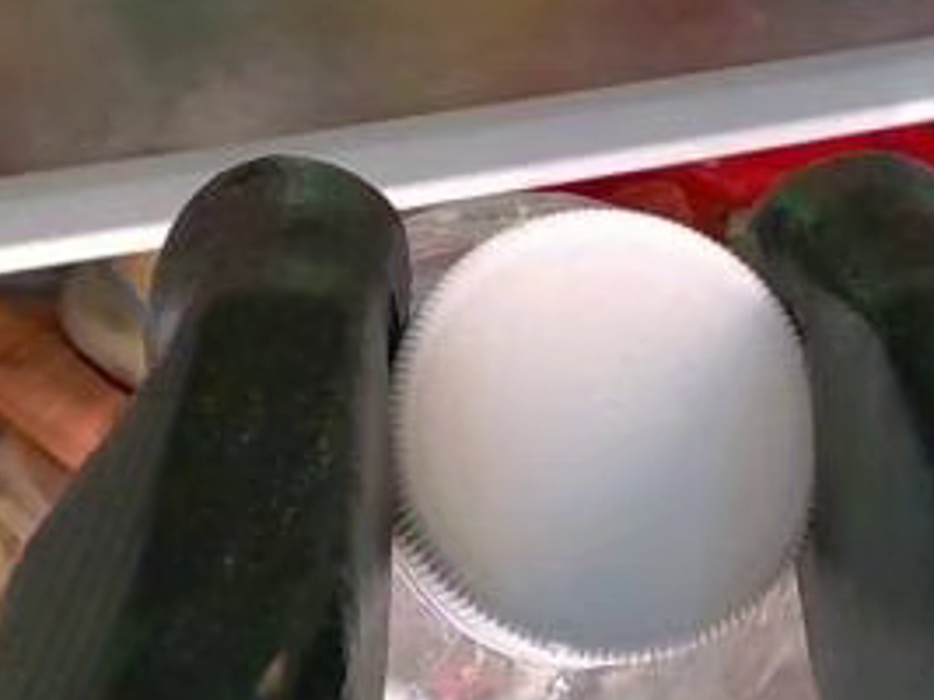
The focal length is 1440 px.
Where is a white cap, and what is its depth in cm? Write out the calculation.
Pixel: (599, 383)
Endpoints: (603, 211), (603, 652)
Apparent span = 652 - 211 = 441 px
Actual span ≈ 2.7 cm
Distance = focal length * actual span / apparent span = 1440 * 2.7 / 441 = 8.8 cm
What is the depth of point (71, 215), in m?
0.385
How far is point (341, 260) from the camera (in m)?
0.091
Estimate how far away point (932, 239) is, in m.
0.090
